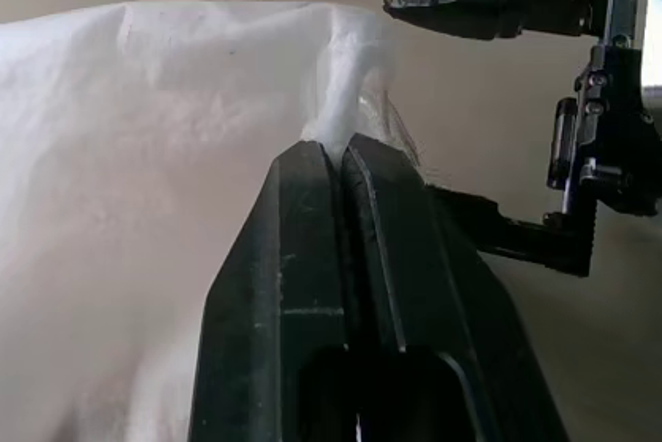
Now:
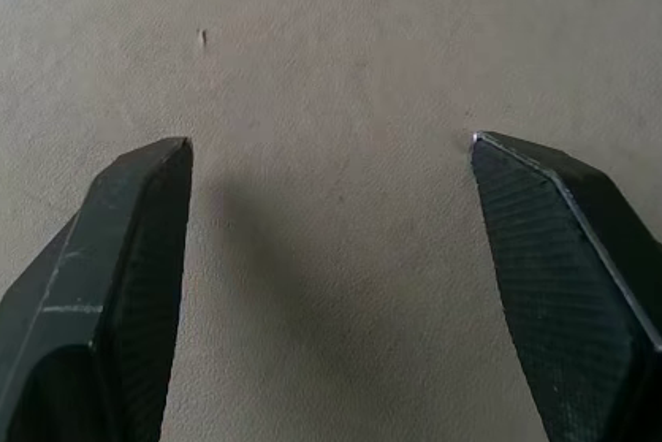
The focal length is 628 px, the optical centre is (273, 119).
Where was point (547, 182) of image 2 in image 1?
on the gripper
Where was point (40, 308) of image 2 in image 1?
on the gripper
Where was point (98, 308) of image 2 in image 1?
on the gripper
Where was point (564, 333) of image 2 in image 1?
on the gripper
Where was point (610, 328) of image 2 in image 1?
on the gripper
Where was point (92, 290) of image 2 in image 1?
on the gripper
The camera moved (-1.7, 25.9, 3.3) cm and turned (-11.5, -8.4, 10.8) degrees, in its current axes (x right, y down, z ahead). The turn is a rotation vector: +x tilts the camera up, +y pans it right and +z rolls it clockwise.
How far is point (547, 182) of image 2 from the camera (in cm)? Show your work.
In image 1: it moves with the camera, so can't triangulate
Depth by eye ≈ 8.0 cm
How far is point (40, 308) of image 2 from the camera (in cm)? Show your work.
In image 1: it moves with the camera, so can't triangulate
Depth by eye ≈ 6.2 cm
